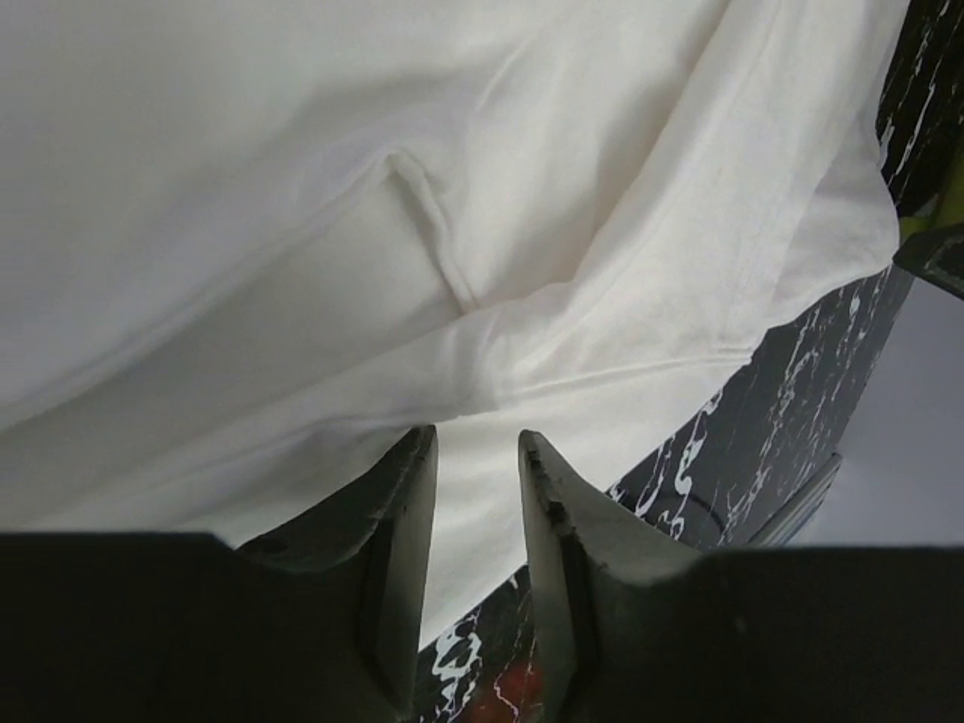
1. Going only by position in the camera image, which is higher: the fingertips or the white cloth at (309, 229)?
The white cloth at (309, 229)
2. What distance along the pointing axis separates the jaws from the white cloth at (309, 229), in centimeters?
0.9 cm
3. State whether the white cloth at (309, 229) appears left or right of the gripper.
Left
